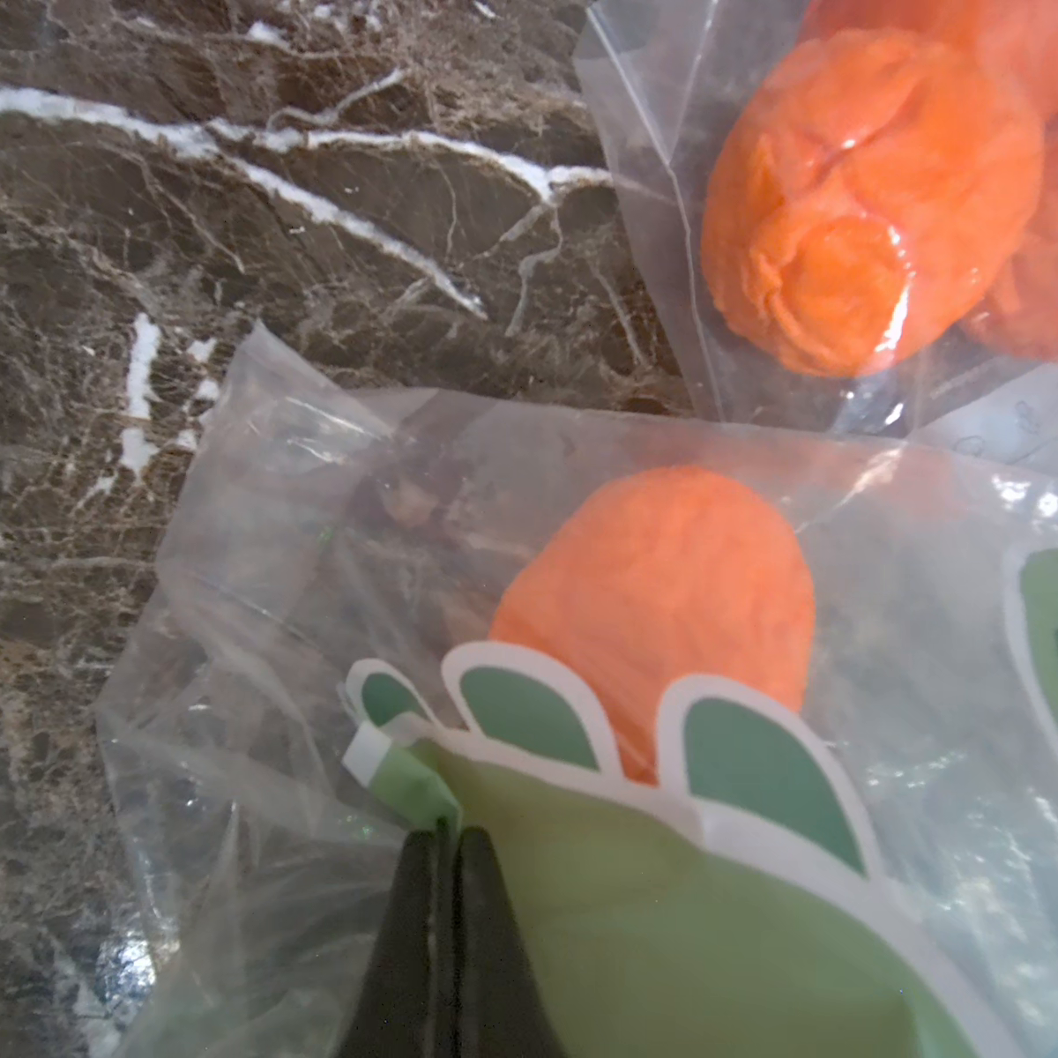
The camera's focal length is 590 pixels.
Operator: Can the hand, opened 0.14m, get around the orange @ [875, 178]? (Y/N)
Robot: Y
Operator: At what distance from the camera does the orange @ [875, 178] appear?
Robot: approx. 5.0in
